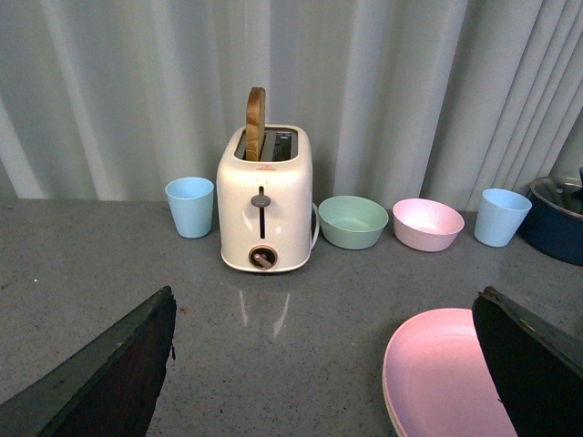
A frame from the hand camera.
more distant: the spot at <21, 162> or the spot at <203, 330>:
the spot at <21, 162>
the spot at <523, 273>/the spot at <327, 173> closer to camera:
the spot at <523, 273>
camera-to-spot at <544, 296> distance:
52.9 cm
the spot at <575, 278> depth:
56.8 cm
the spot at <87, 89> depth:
59.8 cm
